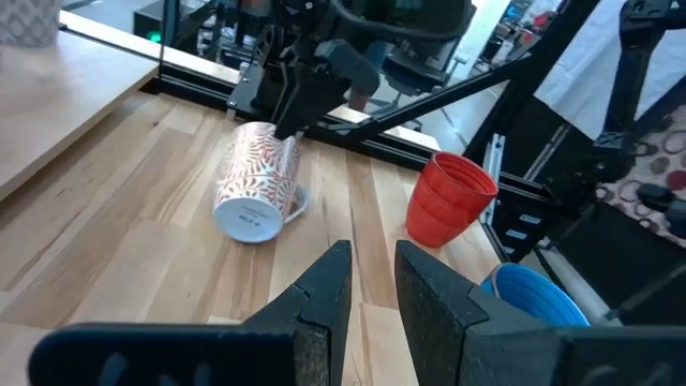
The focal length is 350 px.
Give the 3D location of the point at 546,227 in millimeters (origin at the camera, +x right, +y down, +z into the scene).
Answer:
(408, 65, 702)

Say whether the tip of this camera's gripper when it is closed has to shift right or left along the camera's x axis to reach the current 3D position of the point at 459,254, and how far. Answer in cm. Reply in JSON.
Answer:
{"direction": "right", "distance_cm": 14.3}

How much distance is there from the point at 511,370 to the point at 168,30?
1754 mm

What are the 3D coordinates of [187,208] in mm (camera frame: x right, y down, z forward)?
(-163, 13, 355)

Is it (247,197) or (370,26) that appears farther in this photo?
(370,26)

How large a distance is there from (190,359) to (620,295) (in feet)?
8.525

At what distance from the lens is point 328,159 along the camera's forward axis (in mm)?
543

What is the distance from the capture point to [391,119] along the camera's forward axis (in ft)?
1.834

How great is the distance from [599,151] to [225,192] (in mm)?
667

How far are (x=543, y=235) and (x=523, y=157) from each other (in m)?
2.321

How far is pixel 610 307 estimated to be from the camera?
204.4 cm

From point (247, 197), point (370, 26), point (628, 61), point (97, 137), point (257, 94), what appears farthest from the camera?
point (628, 61)

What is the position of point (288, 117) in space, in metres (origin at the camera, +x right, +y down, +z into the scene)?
(-0.056, -0.077, 0.341)

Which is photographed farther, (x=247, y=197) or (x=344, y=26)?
(x=344, y=26)

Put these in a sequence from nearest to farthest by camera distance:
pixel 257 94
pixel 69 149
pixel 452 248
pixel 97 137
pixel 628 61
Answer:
1. pixel 69 149
2. pixel 97 137
3. pixel 452 248
4. pixel 257 94
5. pixel 628 61

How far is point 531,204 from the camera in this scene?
2.201ft

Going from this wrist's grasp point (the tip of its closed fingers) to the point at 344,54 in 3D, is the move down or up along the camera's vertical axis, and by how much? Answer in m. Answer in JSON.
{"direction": "up", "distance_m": 0.132}

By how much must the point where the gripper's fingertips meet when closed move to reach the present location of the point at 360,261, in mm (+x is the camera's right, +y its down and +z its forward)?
(7, 54, 280)

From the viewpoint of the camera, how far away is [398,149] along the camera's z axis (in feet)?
2.032

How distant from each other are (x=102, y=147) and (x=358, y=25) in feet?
1.000

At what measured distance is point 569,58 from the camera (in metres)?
2.379

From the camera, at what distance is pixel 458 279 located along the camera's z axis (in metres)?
0.079

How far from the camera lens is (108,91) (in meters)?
0.385

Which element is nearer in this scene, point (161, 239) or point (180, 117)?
point (161, 239)

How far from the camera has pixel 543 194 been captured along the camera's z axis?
0.705 m

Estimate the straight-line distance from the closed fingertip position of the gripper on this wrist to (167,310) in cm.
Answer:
22.7

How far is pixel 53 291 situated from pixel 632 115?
819 millimetres
